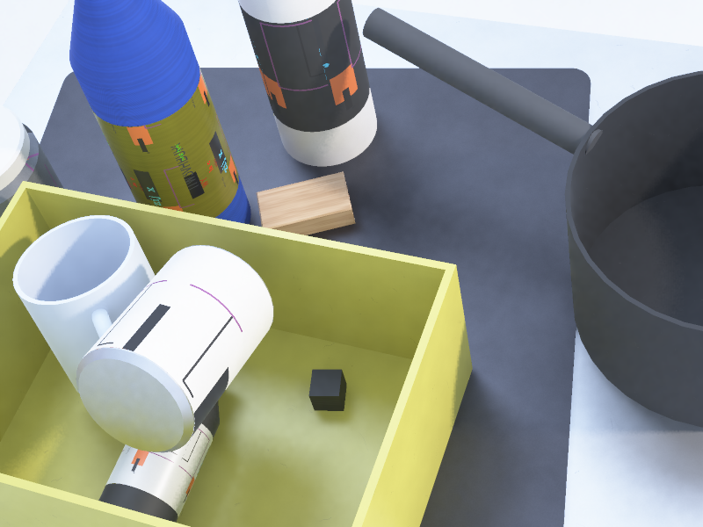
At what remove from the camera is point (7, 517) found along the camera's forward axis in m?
0.756

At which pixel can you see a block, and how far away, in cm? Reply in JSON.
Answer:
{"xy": [307, 205], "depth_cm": 90.9}

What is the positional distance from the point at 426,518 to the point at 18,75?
1.686 m

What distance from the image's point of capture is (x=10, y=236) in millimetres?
819

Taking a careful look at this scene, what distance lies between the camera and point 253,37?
864 mm

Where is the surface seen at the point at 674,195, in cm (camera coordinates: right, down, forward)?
(22.7, -4.8, 88.1)

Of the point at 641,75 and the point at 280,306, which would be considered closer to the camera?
the point at 280,306

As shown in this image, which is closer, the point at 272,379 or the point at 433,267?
the point at 433,267

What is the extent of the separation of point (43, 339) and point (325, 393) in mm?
214

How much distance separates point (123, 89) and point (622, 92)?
1.284 feet

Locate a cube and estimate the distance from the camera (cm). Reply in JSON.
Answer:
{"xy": [328, 390], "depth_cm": 81.2}

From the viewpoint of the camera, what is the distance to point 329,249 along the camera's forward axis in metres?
0.759

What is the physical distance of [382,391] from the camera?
32.60 inches

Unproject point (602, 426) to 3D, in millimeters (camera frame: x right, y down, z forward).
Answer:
(159, 103, 794)

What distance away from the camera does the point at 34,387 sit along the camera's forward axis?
874 millimetres

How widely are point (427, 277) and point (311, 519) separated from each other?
171 millimetres

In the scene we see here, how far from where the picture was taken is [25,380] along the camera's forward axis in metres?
0.868

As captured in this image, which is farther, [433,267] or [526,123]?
[526,123]

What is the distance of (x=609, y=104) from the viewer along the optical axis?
0.947 meters
